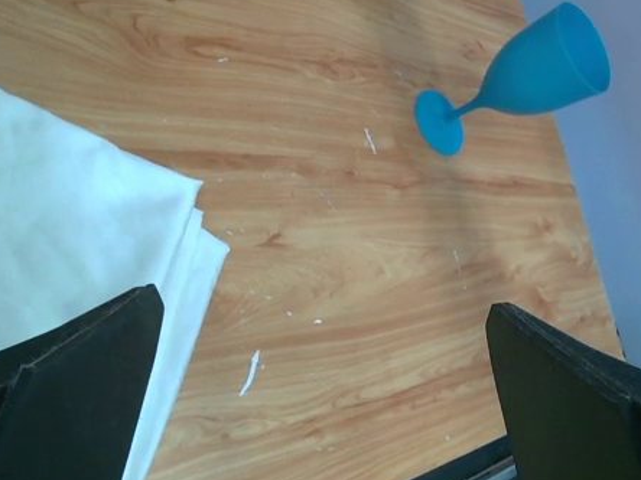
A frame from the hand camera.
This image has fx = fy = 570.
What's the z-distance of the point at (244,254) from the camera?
approximately 16.1 in
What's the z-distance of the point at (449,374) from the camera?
approximately 20.1 in
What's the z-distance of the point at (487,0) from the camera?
approximately 29.3 in
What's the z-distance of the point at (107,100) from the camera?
approximately 14.8 in
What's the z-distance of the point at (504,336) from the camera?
approximately 5.3 in
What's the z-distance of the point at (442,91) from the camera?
approximately 24.5 in
